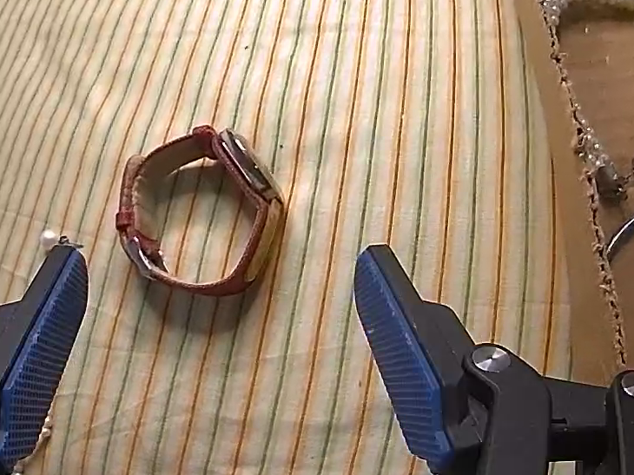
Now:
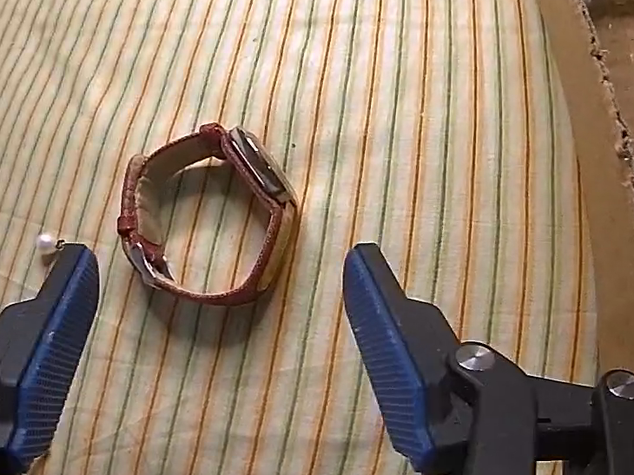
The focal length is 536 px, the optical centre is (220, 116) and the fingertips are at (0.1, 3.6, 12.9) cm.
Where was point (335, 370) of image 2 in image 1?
[318, 356]
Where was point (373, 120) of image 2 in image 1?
[356, 122]
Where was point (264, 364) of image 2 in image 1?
[252, 351]
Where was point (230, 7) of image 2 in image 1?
[224, 15]
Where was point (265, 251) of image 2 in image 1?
[251, 244]
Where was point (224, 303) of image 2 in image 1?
[215, 293]
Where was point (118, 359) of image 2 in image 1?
[116, 347]
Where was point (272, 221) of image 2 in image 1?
[259, 216]
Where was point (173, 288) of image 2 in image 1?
[167, 280]
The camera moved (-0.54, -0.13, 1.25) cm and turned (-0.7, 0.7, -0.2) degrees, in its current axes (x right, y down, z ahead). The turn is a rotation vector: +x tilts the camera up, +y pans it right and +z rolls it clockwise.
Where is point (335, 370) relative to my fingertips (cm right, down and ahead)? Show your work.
Match in image 1: (318, 356)
Lens distortion: too large to triangulate
Depth ≈ 14.5 cm
Right of the camera ≈ 3.4 cm
Down from the camera ≈ 7.6 cm
Offset = (right, down, depth) - fingertips = (3.4, 7.6, 14.5) - (0.1, 3.6, 12.9) = (3.3, 4.0, 1.6) cm
Between the fingers? no
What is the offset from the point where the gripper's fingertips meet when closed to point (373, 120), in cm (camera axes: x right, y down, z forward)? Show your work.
Match in image 1: (356, 122)
Lens distortion: small
Without the rotation = (356, 122) rotated by (0.7, -0.7, 0.2) degrees = (349, 116)
Parallax in x = 349 - 373 = -24 px
Pixels from centre = 349 - 220 = 129 px
Depth = (focal length · move right - pixels from centre · move ahead) / parallax = (536 · (-0.54) - 129 · 1.25) / (-24) = (-289.44 - 161.25) / (-24) = -450.69 / (-24) = 18.8 cm
Right of the camera = (x - centre x) · depth / focal length = (373 - 220) · 18.8 / 536 = 5.4 cm
Down from the camera = (y - centre y) · depth / focal length = (120 - 116) · 18.8 / 536 = 0.1 cm
Offset = (right, down, depth) - fingertips = (5.4, 0.1, 18.8) - (0.1, 3.6, 12.9) = (5.3, -3.5, 5.9) cm
Between the fingers? no
